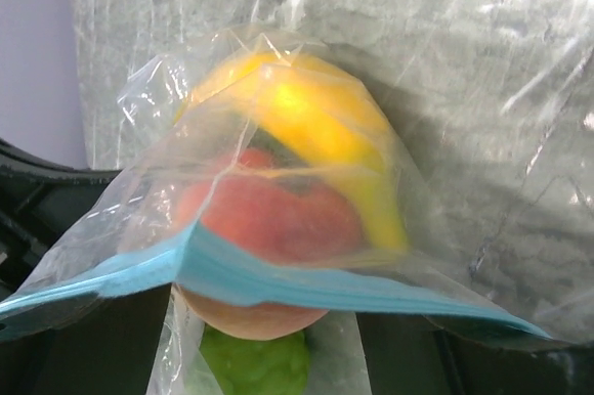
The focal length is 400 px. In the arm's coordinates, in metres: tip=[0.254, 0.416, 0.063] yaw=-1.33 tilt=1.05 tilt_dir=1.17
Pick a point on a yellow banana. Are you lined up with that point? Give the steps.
Yellow banana: pixel (322, 114)
Going straight down, the gripper lands at: (352, 227)
Error right in the picture ≈ 0.011 m (as if seen from straight overhead; perspective puts the point's pixel left of the landing spot)
Error up in the picture ≈ 0.051 m
Picture right, in the arm's axes = (cos(yaw), sin(yaw)) = (cos(-1.33), sin(-1.33)) = (0.238, -0.971)
Picture up, in the arm's axes = (-sin(yaw), cos(yaw)) = (0.971, 0.238)
Move = error right · picture right + error up · picture up = 0.011 · (0.238, -0.971) + 0.051 · (0.971, 0.238) = (0.052, 0.001) m
Target = tip + move = (0.254, 0.416) + (0.052, 0.001) = (0.306, 0.417) m
Length of the move = √(0.052² + 0.001²) = 0.052 m
Lined up (within 0.02 m)? 0.052 ≥ 0.02, so no
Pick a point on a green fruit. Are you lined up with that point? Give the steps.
Green fruit: pixel (260, 377)
Going straight down, the gripper lands at: (352, 227)
Error right in the picture ≈ -0.017 m
Error up in the picture ≈ -0.074 m
Picture right, in the arm's axes = (cos(yaw), sin(yaw)) = (cos(-1.33), sin(-1.33)) = (0.238, -0.971)
Picture up, in the arm's axes = (-sin(yaw), cos(yaw)) = (0.971, 0.238)
Move = error right · picture right + error up · picture up = -0.017 · (0.238, -0.971) + (-0.074) · (0.971, 0.238) = (-0.076, -0.001) m
Target = tip + move = (0.254, 0.416) + (-0.076, -0.001) = (0.178, 0.415) m
Length of the move = √((-0.076)² + (-0.001)²) = 0.076 m
Lined up (within 0.02 m)? 0.076 ≥ 0.02, so no
